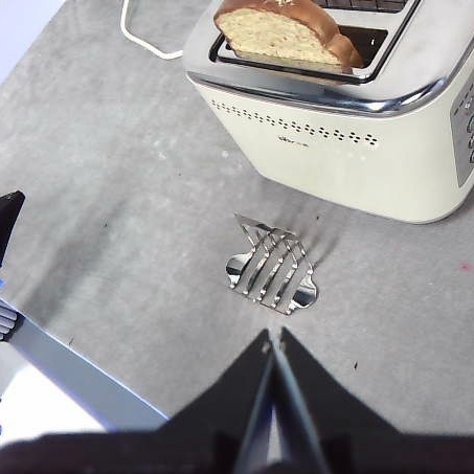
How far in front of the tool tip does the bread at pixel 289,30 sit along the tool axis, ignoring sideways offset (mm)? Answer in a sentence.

Along where the gripper points, the separation between its tips and the bread at pixel 289,30 is 266 mm.

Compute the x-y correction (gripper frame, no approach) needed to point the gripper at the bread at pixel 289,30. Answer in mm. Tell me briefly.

Move 10 mm to the right and 95 mm up.

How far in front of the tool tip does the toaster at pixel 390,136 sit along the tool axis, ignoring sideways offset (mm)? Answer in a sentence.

Along where the gripper points, the separation between its tips and the toaster at pixel 390,136 is 242 mm.

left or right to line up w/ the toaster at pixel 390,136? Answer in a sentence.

Aligning the TCP with the toaster at pixel 390,136 requires a shift to the right.

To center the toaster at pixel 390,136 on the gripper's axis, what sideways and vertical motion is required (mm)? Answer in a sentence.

The gripper should go 83 mm to the right and 25 mm up.

